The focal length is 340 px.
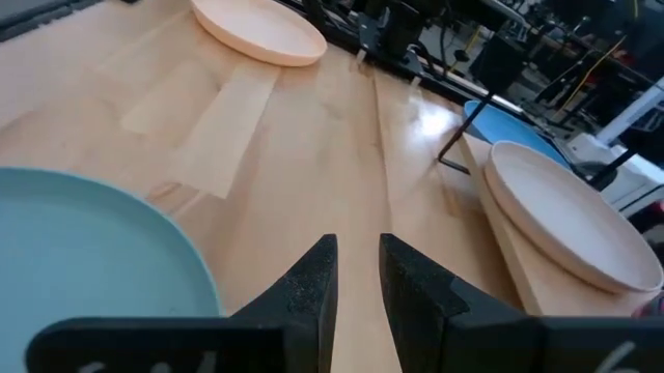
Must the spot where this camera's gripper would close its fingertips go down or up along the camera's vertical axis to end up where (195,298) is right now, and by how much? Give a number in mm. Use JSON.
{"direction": "down", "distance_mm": 40}

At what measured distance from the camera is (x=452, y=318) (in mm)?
60

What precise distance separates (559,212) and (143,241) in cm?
38.7

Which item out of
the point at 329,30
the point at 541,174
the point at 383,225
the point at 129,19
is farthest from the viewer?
the point at 329,30

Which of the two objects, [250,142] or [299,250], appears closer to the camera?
[299,250]

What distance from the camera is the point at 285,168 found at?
29.1cm

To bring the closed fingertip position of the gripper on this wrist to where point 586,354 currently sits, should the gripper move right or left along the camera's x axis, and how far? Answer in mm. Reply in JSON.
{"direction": "right", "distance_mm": 18}

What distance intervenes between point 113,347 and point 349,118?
15.00 inches

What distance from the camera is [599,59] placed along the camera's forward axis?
11.161 feet

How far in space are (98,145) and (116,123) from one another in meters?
0.028

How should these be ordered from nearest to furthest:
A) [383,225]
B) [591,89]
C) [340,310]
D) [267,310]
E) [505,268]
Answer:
[267,310] < [340,310] < [383,225] < [505,268] < [591,89]

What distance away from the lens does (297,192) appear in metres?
0.275

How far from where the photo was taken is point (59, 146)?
0.212 m

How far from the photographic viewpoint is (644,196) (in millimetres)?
2051

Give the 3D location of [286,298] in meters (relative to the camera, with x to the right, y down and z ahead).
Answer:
(-0.009, 0.022, 0.066)

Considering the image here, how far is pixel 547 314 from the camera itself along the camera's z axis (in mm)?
226

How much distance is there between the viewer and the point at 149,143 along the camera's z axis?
0.803 feet

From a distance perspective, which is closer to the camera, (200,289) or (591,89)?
(200,289)

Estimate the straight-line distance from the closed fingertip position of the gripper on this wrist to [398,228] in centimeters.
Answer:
19.6

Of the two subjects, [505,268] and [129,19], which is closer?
[505,268]

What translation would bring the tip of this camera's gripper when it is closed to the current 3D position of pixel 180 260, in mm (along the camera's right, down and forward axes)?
(-92, 21, 74)

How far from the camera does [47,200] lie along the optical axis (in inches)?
7.08

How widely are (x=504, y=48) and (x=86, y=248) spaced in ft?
12.743

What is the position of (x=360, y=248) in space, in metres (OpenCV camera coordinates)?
(0.023, 0.046, 0.262)

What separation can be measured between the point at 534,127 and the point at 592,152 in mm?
3633

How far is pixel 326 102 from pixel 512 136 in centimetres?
31.7

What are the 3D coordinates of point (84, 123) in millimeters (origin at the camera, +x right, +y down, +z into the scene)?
(-170, -45, 232)
